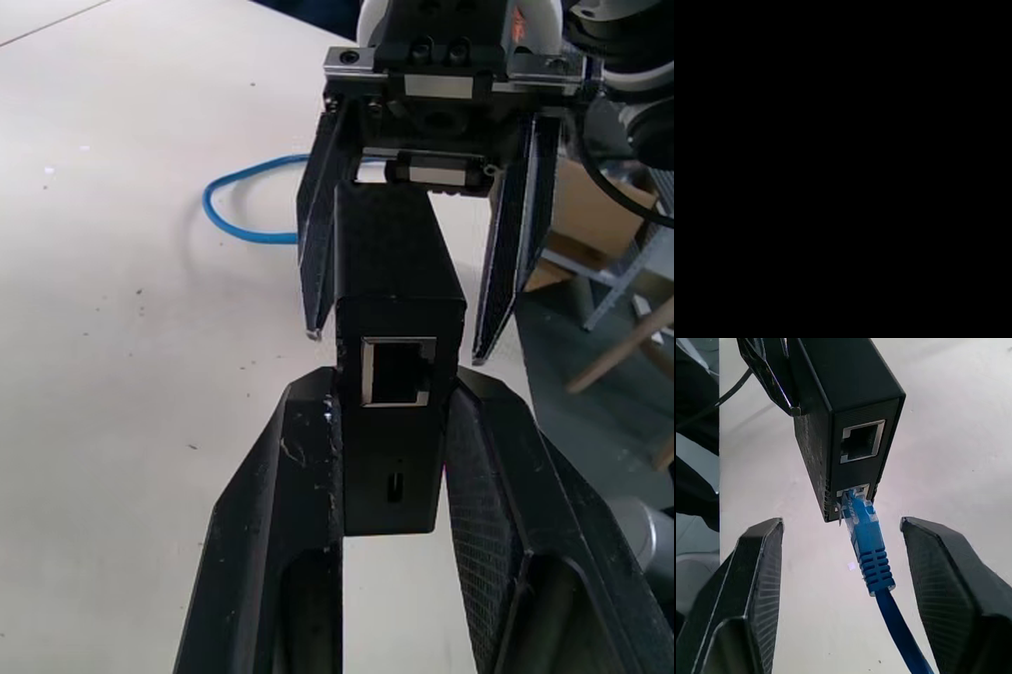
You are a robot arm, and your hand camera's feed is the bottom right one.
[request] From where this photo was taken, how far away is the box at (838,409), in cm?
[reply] The box at (838,409) sits about 7.4 cm away.
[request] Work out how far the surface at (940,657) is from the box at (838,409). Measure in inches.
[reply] Just about 2.6 in.
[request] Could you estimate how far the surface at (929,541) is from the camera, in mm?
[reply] 86 mm, roughly.
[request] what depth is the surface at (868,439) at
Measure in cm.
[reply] That's 8.6 cm.
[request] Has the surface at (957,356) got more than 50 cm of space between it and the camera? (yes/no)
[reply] No
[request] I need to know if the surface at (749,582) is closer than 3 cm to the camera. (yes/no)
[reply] No
